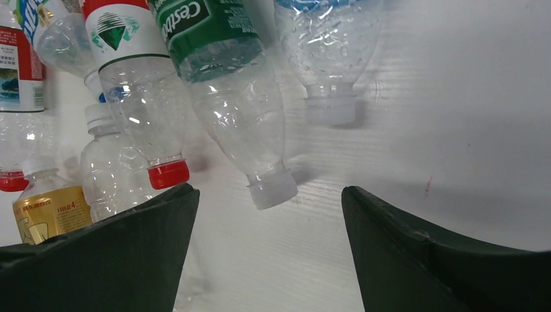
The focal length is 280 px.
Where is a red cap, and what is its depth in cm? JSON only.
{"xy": [169, 175], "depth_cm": 22.8}
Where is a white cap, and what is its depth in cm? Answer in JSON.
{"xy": [272, 191], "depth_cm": 18.8}
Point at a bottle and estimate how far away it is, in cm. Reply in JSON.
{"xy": [327, 29], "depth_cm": 15.6}
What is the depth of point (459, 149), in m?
0.175
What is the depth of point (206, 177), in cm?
26.4
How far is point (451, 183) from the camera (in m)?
0.179
